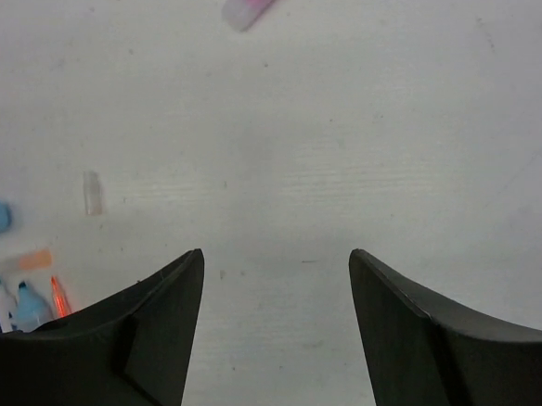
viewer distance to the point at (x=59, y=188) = 11.3 inches.
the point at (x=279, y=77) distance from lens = 10.5 inches.
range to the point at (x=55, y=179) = 11.3 inches.
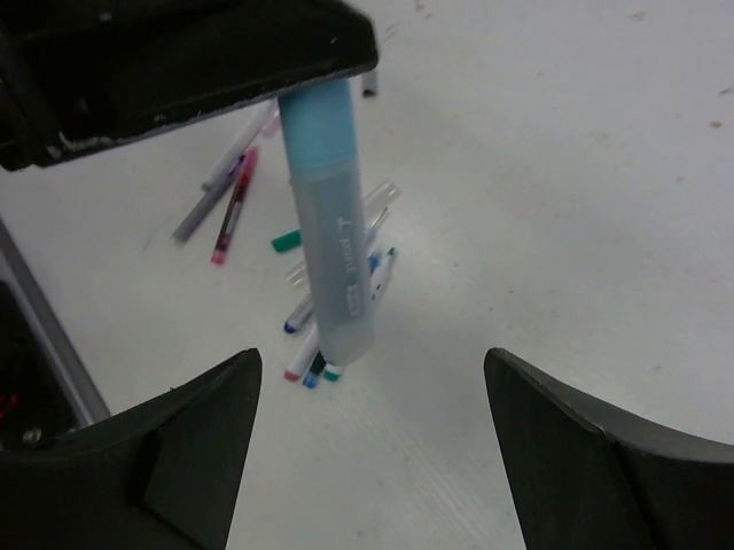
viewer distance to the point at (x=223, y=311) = 15.2 inches.
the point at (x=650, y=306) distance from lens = 11.5 inches.
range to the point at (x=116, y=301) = 16.7 inches.
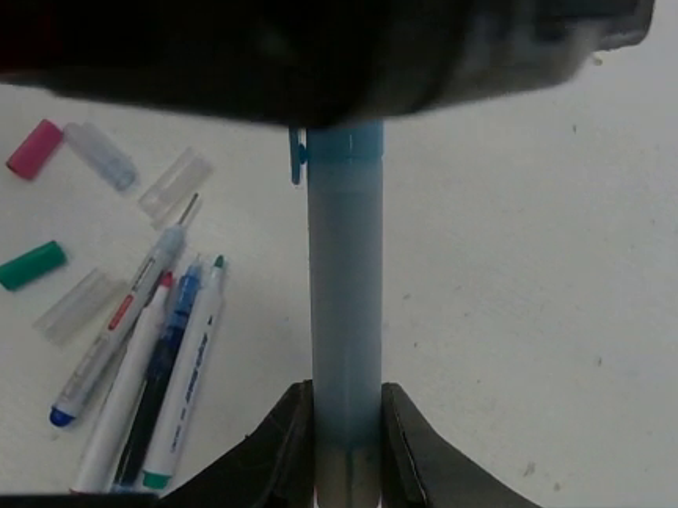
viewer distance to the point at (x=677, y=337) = 12.1 inches.
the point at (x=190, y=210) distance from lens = 12.3 inches.
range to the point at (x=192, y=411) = 11.1 inches.
